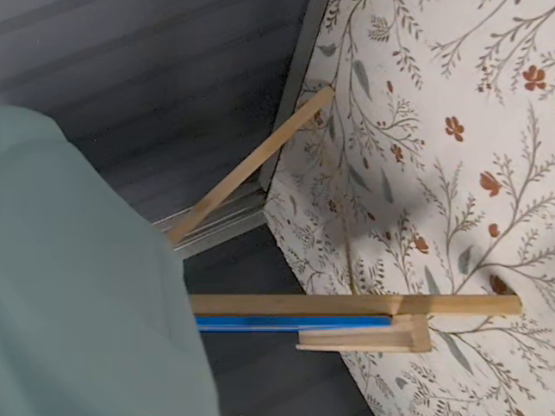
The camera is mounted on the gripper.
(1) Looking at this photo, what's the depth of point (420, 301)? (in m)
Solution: 0.42
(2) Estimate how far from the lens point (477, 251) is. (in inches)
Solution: 18
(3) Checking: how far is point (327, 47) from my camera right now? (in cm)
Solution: 52
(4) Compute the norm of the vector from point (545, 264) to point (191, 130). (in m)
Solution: 0.35
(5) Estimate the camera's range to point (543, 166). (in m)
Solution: 0.38
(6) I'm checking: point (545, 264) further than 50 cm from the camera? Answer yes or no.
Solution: No
